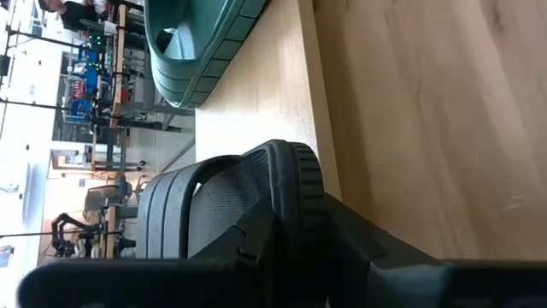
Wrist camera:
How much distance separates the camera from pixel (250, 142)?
222 millimetres.
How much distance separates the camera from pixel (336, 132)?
204 millimetres.
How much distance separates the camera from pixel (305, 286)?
83 millimetres.
